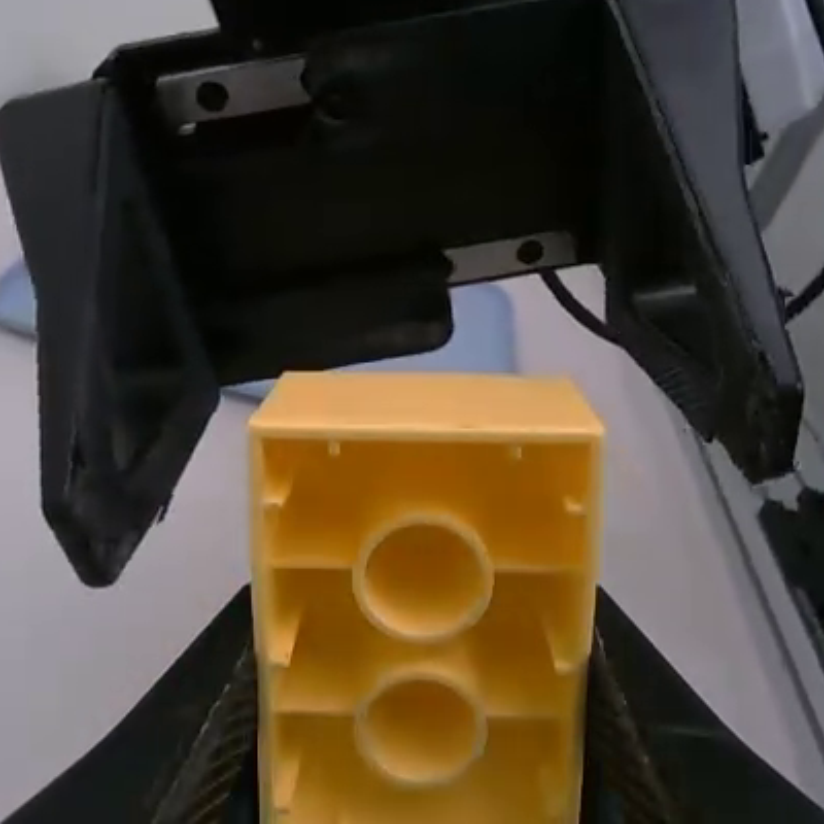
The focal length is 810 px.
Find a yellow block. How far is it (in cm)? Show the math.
Location: (427, 503)
Edges: (254, 598), (594, 598)
Span in the image = 594 - 254 = 340 px
Real span ≈ 3.1 cm
Distance from the camera = focal length * real span / span in the image = 810 * 3.1 / 340 = 7.4 cm
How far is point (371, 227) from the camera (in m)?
0.16
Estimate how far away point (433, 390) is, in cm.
8.1
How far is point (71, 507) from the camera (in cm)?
8.9
